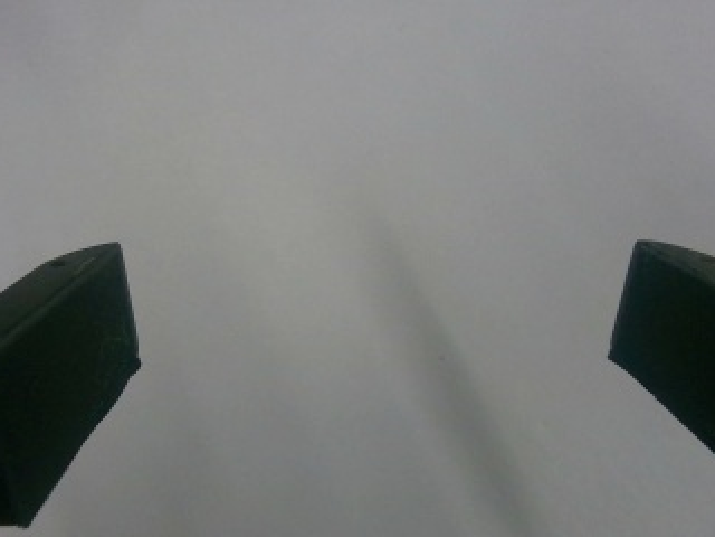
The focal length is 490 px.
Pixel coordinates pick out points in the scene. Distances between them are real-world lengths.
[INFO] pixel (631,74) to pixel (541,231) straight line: 78 millimeters
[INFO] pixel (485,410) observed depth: 171 millimeters
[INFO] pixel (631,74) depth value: 199 millimeters
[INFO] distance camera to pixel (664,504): 163 millimeters
